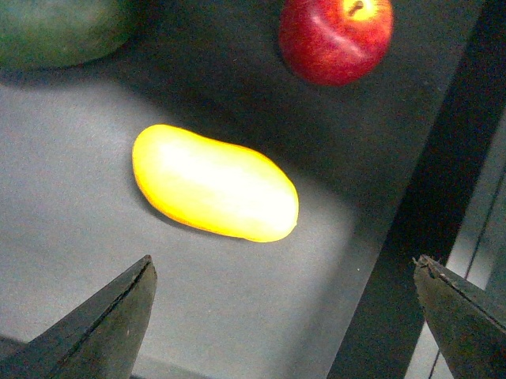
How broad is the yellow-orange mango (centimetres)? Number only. 5.9
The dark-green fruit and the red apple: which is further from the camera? red apple
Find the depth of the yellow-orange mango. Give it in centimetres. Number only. 19.4
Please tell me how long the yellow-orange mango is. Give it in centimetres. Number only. 11.3
